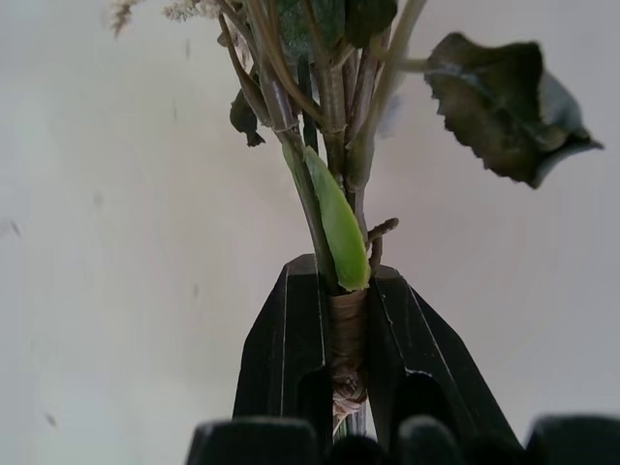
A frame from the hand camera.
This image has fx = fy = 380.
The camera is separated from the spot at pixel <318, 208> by 76 mm.
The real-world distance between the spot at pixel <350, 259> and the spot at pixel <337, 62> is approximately 37 mm.
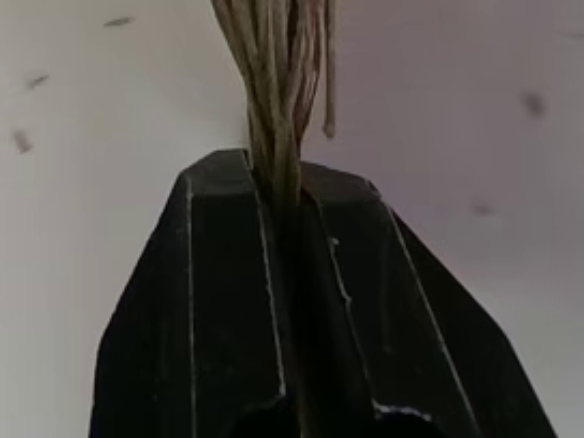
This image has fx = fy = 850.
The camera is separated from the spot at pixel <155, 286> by 73 mm.
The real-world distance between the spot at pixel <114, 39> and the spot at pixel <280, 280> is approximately 56 mm.
